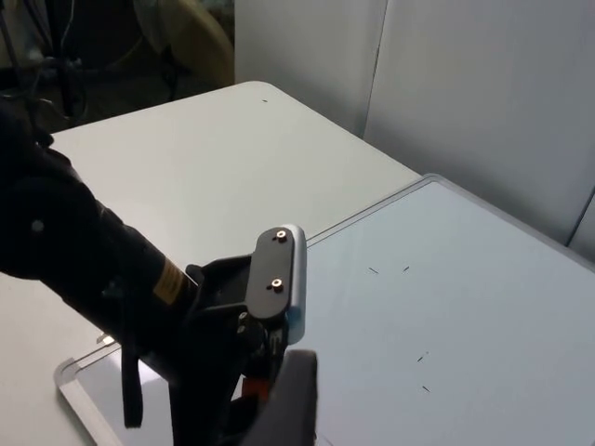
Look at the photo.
<question>what depth is point (x=250, y=198) at</question>
<answer>31.1 inches</answer>
<question>Camera distance of point (x=388, y=293)?</question>
<answer>25.7 inches</answer>
<question>between point (x=402, y=117) and point (x=561, y=296) which is further from camera</question>
<answer>Point (x=402, y=117)</answer>
